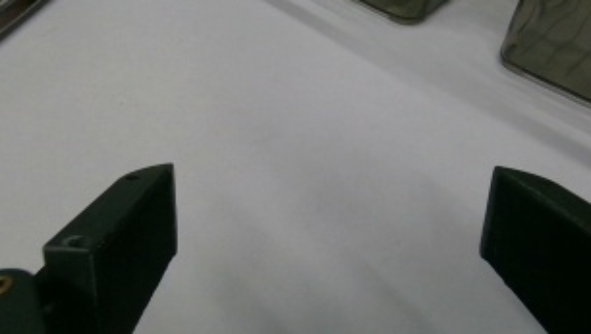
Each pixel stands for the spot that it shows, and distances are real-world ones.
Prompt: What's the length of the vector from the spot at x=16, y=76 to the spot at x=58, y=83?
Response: Best guess: 2.6 cm.

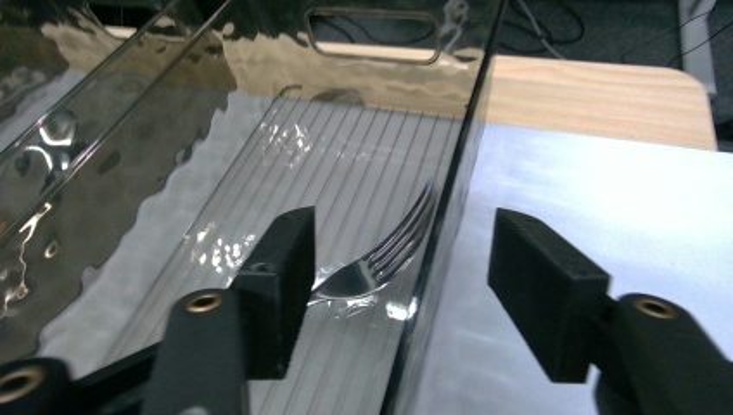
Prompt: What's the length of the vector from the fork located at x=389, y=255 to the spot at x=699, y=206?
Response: Best guess: 16.1 cm.

